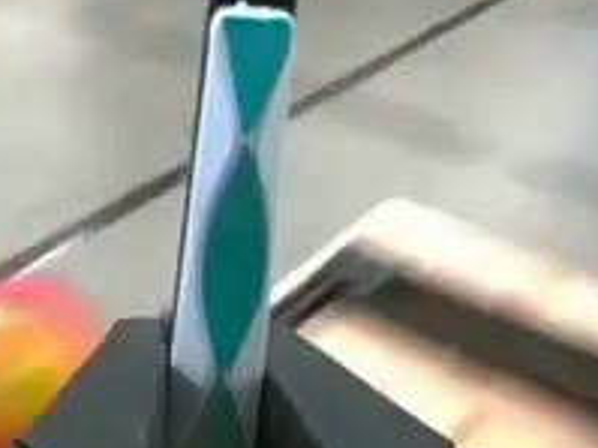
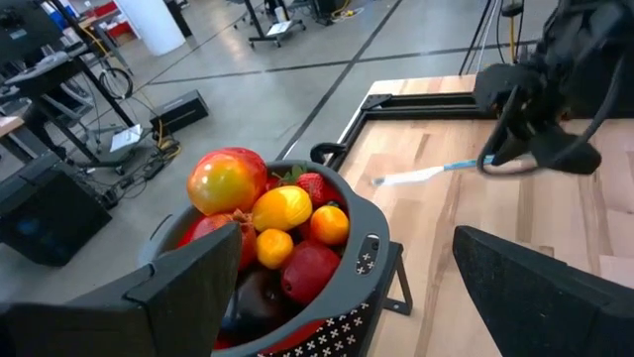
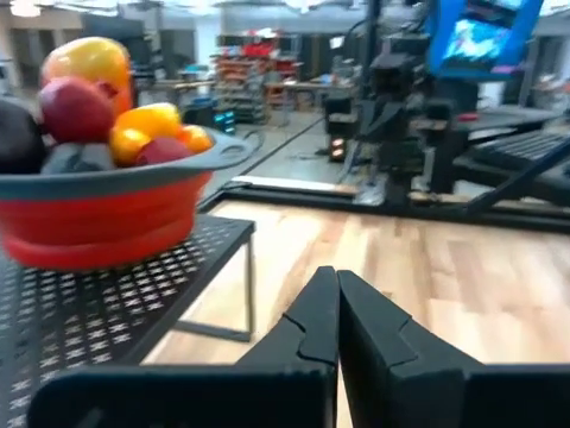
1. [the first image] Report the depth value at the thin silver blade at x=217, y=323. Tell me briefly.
Approximately 0.09 metres.
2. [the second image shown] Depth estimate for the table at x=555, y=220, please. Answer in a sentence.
That's 0.43 metres.
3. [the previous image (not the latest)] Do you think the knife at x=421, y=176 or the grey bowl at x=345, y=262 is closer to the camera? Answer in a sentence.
The grey bowl is closer.
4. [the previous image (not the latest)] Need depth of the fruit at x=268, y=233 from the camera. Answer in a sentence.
That's 0.25 metres.
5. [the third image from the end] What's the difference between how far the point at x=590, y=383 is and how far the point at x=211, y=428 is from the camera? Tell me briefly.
Roughly 0.68 metres.
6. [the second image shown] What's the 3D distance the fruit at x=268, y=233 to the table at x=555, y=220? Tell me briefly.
About 0.40 metres apart.
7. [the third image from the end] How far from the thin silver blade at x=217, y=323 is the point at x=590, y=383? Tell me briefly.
Straight line: 0.72 metres.
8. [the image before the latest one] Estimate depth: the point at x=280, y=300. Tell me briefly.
Close to 0.23 metres.
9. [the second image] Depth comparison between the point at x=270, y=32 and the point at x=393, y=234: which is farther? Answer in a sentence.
The point at x=270, y=32 is more distant.
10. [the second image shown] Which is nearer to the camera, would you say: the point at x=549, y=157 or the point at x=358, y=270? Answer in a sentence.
Pretty sure it's the point at x=358, y=270.
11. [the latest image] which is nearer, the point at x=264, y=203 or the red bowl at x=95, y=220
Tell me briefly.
The red bowl at x=95, y=220, by the look of it.
